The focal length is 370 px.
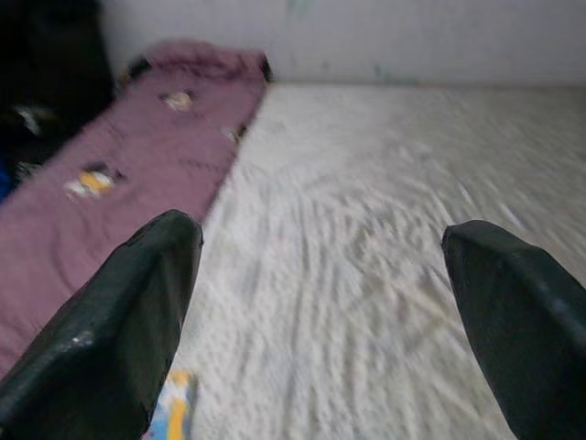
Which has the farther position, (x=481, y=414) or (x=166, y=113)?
(x=166, y=113)

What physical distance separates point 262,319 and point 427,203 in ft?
1.381

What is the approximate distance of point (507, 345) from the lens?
0.074m

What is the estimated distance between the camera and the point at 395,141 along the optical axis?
97.9 centimetres

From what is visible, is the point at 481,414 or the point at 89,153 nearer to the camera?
the point at 481,414

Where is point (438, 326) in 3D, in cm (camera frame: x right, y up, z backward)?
(20.0, -15.2, -51.2)

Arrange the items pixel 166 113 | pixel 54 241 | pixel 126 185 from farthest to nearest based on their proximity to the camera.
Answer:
1. pixel 166 113
2. pixel 126 185
3. pixel 54 241

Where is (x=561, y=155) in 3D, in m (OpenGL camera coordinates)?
(0.671, 0.152, -0.929)

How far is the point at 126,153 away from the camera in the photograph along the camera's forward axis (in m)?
0.883

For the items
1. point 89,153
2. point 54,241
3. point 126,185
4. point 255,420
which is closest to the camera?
point 255,420

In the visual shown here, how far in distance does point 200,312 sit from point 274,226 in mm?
220

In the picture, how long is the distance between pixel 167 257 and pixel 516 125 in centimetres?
124.2

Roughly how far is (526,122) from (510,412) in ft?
4.120

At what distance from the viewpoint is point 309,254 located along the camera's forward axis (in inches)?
24.89

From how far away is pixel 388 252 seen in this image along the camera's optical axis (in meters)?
0.634

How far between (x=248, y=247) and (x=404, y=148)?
1.718 feet

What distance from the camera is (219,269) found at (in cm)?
60.5

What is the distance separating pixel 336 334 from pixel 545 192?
1.961 feet

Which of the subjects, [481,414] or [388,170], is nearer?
[481,414]

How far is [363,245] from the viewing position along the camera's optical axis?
649mm

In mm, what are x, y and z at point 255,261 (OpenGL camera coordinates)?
(-61, -75, -618)

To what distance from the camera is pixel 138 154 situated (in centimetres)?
87.7

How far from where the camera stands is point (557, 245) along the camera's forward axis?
0.649 m
